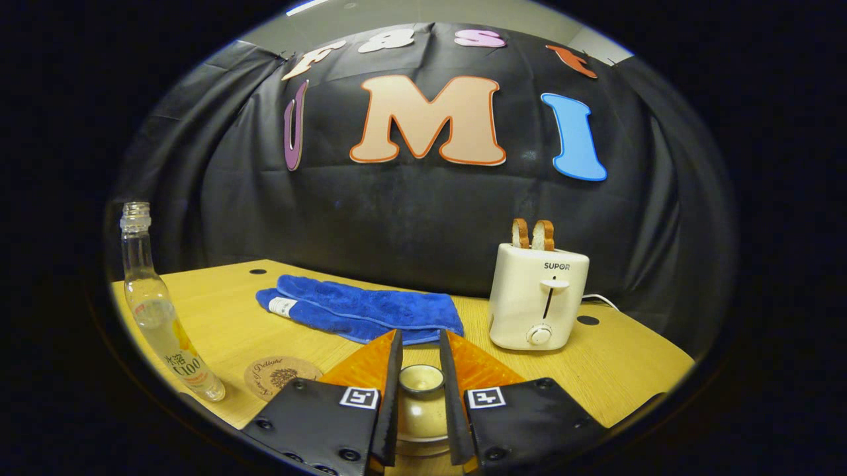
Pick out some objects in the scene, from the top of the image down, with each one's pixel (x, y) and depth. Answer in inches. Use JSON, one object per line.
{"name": "orange letter cutout", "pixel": [464, 101], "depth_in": 16.5}
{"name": "purple letter cutout", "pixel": [292, 151], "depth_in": 19.9}
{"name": "blue letter cutout", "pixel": [578, 158], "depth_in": 15.1}
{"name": "bread slice", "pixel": [543, 231], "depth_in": 12.8}
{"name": "bread slice", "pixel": [520, 238], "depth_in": 12.8}
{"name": "white toaster", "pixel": [535, 299], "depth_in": 9.5}
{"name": "blue towel", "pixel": [358, 315], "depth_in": 12.3}

